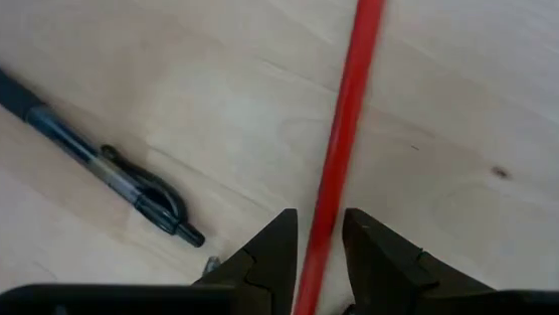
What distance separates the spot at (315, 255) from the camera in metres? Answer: around 0.106 m
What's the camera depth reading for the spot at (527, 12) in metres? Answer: around 0.081 m
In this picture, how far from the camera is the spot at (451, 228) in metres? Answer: around 0.093 m
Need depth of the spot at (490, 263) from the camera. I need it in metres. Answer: around 0.091 m
